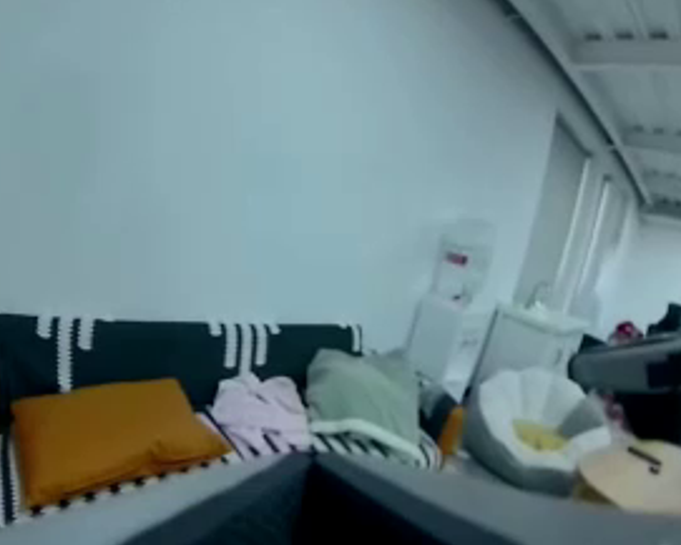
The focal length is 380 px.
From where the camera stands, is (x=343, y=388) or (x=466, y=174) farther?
(x=466, y=174)

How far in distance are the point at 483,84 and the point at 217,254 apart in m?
2.23

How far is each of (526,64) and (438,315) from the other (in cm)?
225.2

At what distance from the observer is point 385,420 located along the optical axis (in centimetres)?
159.2

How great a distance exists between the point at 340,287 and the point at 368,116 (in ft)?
3.08

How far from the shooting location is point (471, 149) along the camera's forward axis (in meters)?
2.58

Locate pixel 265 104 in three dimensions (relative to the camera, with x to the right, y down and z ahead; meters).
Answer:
(-0.320, -0.745, 1.562)

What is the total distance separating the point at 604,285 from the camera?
5.66m

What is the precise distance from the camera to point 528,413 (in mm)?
2766

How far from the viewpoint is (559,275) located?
440.4 centimetres

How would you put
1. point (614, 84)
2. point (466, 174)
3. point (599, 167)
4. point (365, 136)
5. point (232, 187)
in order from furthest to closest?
point (599, 167) > point (614, 84) > point (466, 174) > point (365, 136) > point (232, 187)

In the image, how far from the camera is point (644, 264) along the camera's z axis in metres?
5.49

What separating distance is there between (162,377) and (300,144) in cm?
123.3

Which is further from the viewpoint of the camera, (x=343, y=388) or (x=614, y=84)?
(x=614, y=84)

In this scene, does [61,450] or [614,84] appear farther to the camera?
[614,84]

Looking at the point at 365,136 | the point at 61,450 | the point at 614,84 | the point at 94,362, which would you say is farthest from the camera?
the point at 614,84

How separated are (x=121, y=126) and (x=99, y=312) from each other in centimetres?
74.0

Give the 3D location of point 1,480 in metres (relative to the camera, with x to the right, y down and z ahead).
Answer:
(-1.034, 0.663, 0.820)

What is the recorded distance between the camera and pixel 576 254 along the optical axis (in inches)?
184.82

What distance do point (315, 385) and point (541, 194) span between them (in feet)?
9.98

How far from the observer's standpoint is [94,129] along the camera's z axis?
1.15 metres

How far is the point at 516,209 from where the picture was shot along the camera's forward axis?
3203 millimetres

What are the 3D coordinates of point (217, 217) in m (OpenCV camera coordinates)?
(-0.526, -0.240, 1.561)
